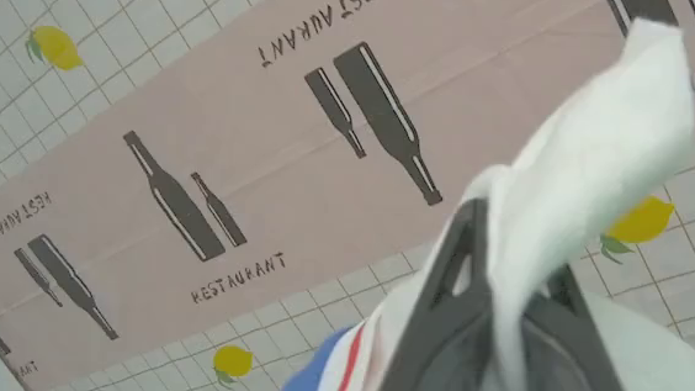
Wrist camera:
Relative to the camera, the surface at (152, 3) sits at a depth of 71.2 cm.
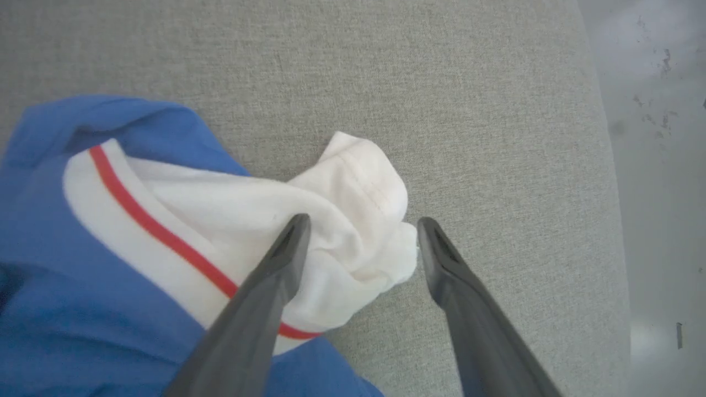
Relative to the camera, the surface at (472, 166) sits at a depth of 16.7 cm.
